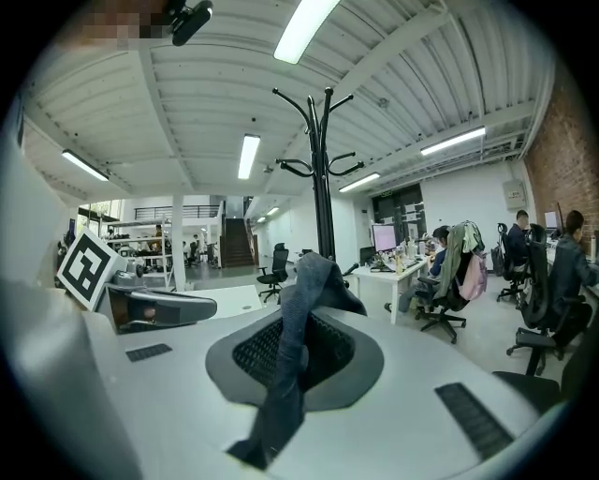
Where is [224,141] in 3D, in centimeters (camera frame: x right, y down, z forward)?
(-128.1, -163.4, 194.9)

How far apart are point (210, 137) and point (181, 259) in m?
3.01

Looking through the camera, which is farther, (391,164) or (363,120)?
(391,164)

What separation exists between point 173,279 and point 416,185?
735.0 centimetres

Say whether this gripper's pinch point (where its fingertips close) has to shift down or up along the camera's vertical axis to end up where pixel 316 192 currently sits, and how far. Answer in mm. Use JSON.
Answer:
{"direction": "up", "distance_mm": 199}

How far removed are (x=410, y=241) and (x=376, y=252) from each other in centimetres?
80.7

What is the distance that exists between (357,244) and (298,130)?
3.56 m

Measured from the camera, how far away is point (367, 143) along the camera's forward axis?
2.29 meters

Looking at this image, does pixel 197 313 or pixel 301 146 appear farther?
pixel 301 146

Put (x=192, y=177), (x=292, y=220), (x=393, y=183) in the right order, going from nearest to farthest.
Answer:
(x=192, y=177), (x=393, y=183), (x=292, y=220)

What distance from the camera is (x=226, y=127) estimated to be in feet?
5.44

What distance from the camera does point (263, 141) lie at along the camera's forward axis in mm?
2132

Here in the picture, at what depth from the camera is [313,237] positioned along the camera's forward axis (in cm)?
416.3

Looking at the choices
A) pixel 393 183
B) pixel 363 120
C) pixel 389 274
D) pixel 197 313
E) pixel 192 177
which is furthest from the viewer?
pixel 393 183

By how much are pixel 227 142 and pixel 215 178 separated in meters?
1.57

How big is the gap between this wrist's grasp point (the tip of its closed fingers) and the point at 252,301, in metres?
0.95

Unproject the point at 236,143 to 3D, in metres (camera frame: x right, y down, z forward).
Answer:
(-1.115, -1.645, 2.090)

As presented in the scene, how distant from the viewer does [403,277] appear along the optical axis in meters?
1.17

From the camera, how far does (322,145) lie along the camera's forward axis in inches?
15.68

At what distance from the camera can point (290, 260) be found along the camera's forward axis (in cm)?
519.0

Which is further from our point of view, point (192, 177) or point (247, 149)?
point (192, 177)

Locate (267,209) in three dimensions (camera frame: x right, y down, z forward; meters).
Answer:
(-1.082, -0.935, 4.547)

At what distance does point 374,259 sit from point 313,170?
1622mm

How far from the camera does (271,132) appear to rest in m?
1.96

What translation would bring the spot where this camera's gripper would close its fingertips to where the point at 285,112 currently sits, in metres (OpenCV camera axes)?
(-0.187, -1.783, 1.457)

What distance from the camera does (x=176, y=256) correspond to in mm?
2943

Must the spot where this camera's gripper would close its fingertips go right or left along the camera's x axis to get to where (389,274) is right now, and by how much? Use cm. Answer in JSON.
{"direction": "right", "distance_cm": 92.1}
